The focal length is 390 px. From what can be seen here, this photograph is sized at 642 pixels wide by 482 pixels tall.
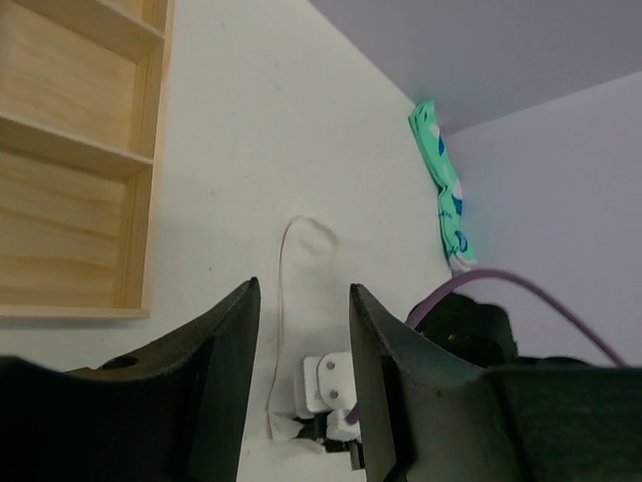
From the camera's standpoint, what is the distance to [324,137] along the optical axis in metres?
0.55

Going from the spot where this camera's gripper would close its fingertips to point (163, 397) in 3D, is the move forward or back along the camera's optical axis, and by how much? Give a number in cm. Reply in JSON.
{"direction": "back", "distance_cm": 9.2}

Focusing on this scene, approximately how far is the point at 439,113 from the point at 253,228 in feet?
2.03

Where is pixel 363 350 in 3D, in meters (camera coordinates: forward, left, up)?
(0.099, -0.011, -0.027)

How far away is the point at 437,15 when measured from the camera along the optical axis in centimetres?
59.8

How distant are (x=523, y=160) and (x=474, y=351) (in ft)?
2.25

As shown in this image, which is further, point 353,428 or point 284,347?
point 284,347

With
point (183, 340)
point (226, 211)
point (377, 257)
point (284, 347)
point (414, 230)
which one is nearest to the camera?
point (183, 340)

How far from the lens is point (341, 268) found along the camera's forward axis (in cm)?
53.3

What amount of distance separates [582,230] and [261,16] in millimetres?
671

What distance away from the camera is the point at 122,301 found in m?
0.29

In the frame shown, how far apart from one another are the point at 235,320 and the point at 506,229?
32.78 inches

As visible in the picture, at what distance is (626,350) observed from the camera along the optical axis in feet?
2.16

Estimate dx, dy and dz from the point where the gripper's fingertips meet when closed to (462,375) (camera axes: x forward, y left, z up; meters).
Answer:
(-0.084, -0.030, -0.004)

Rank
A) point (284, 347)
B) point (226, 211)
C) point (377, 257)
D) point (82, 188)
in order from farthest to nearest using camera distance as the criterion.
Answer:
point (377, 257) → point (284, 347) → point (226, 211) → point (82, 188)

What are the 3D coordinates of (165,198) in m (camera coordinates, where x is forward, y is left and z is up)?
(0.346, 0.137, 0.040)

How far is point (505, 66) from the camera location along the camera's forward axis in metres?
0.71

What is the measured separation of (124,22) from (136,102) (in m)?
0.06

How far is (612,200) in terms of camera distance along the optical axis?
2.329ft

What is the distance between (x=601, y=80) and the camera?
0.74 m

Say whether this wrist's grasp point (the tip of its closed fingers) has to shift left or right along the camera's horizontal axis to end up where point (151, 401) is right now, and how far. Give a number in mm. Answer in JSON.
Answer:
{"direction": "left", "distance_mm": 17}

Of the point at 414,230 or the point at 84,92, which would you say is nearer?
the point at 84,92

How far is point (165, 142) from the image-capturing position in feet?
1.16

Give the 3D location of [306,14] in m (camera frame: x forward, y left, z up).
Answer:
(0.559, 0.019, 0.329)

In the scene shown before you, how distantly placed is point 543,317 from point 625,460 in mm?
835

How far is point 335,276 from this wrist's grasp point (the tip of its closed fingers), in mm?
373

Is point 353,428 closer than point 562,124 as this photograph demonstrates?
Yes
